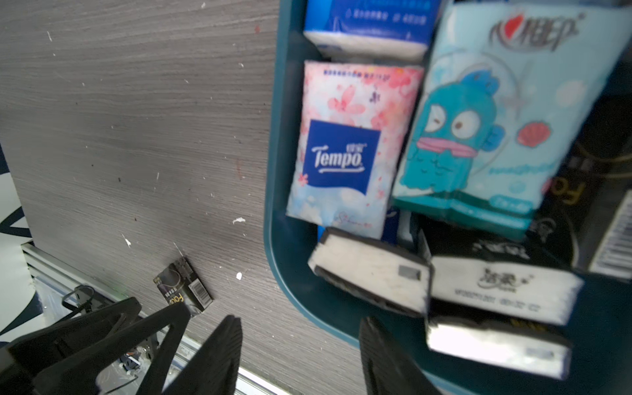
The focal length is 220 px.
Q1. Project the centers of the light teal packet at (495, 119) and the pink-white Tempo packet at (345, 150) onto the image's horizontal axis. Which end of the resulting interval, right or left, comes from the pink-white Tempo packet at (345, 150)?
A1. Left

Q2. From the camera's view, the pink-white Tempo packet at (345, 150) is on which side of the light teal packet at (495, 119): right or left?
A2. Left

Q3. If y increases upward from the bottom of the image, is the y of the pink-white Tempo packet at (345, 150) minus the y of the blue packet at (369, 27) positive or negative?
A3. Negative

